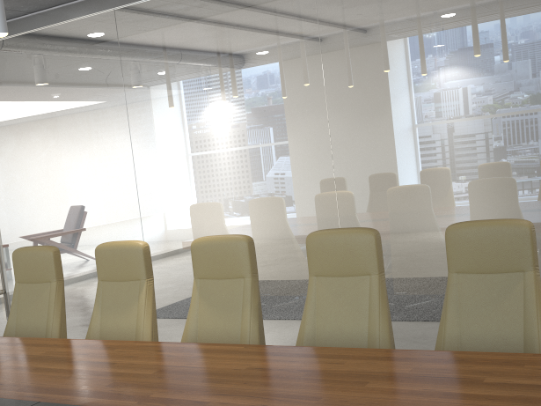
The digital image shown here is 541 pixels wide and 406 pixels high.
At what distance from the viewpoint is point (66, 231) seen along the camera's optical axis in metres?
7.70

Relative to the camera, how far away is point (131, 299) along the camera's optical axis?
5.04 m

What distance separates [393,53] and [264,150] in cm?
133

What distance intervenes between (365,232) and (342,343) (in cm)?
62

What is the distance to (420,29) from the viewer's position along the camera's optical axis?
5.79 metres

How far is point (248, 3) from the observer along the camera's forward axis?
254 inches

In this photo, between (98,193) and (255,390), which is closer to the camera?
(255,390)

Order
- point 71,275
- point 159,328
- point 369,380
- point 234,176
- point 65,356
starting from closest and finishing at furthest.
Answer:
point 369,380 → point 65,356 → point 234,176 → point 159,328 → point 71,275

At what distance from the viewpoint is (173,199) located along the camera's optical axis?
7015 mm

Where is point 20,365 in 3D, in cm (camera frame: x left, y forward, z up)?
(134, 408, -87)

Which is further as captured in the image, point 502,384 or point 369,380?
point 369,380

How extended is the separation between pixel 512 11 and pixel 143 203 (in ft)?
11.7

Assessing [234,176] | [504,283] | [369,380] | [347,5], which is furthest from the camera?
[234,176]

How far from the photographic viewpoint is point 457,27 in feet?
18.6

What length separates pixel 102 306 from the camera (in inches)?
203

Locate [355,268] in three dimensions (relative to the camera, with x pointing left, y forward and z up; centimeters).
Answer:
(-46, 428, -36)

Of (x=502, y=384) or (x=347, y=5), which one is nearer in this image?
(x=502, y=384)

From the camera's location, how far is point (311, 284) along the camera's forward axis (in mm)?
4415

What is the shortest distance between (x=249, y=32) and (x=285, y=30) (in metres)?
0.34

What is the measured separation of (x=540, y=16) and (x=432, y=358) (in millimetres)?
2969

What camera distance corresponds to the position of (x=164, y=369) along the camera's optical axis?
12.2 feet

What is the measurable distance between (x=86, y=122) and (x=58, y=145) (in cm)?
44

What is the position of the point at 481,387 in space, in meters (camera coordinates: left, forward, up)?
(-0.79, 2.98, -0.69)
